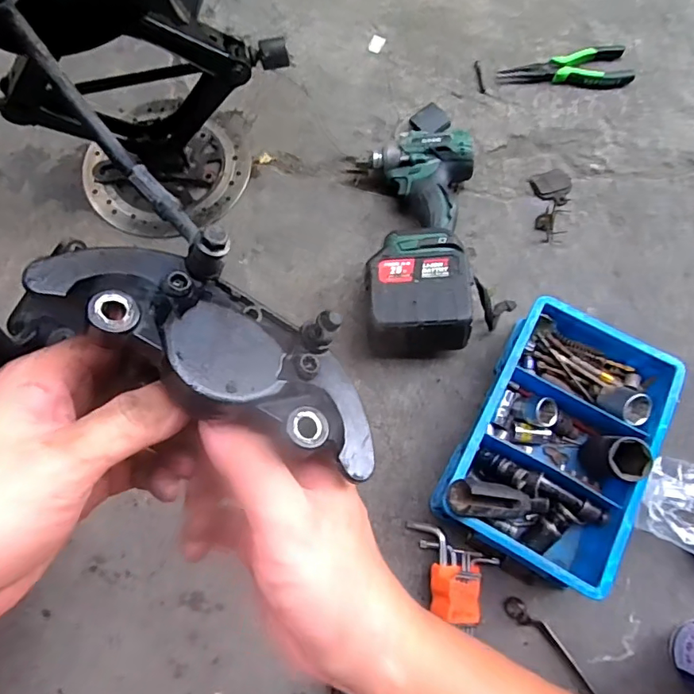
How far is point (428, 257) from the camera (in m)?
0.558
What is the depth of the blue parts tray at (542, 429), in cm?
53.6
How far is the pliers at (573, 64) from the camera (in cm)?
72.3
